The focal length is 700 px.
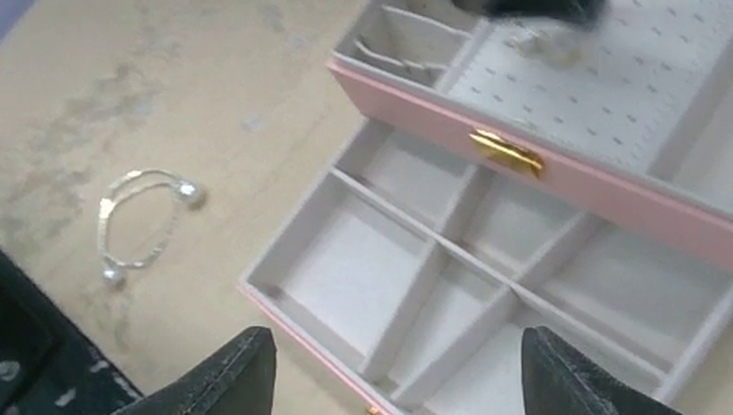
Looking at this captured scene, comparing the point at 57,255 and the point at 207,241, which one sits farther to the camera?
the point at 57,255

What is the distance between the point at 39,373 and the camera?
1.512 feet

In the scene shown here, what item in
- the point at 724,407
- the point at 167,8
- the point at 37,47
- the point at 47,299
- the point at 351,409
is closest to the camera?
the point at 724,407

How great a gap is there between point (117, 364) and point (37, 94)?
29.1cm

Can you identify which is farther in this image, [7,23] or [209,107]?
[7,23]

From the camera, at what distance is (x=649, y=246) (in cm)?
32.7

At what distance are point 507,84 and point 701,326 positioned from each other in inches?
5.50

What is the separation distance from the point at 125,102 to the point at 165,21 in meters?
0.08

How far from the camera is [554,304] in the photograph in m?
0.33

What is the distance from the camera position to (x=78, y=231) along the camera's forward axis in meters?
0.52

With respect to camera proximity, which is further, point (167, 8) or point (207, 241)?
point (167, 8)

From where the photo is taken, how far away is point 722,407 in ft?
0.95

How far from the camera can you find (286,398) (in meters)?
0.38

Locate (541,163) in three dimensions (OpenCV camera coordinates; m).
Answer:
(0.076, -0.018, 0.302)

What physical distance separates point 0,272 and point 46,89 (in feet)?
0.58

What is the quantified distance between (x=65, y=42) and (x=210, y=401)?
2.022 feet

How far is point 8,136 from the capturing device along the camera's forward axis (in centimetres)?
61.2

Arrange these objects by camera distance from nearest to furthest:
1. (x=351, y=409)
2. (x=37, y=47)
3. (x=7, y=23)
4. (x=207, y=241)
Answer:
1. (x=351, y=409)
2. (x=207, y=241)
3. (x=37, y=47)
4. (x=7, y=23)

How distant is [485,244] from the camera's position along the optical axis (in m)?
0.36

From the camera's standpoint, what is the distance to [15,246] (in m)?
0.54

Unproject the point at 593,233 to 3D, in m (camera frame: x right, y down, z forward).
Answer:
(0.112, 0.013, 0.339)

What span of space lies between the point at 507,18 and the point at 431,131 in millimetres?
93

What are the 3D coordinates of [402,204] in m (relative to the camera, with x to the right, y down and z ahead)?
(0.021, -0.001, 0.399)
